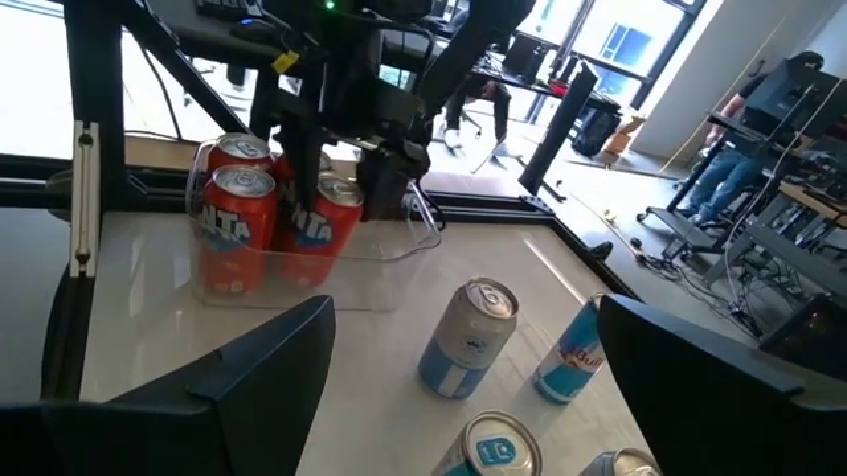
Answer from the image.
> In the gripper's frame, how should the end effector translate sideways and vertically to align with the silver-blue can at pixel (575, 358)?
Right 0.143 meters, down 0.222 meters
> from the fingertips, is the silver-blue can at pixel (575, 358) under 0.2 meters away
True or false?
False
